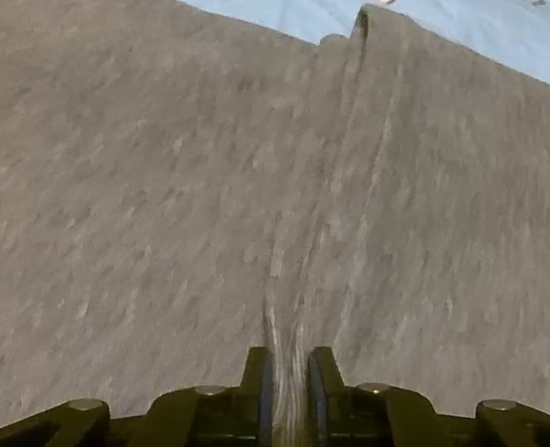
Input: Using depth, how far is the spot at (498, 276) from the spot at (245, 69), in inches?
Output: 4.9 in
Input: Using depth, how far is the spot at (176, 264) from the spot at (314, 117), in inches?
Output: 3.2 in
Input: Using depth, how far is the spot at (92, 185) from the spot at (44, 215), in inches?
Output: 0.7 in
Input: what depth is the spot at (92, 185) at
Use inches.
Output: 7.1 in
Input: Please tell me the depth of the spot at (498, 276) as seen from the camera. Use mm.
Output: 196 mm
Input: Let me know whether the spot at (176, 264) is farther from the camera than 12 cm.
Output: yes
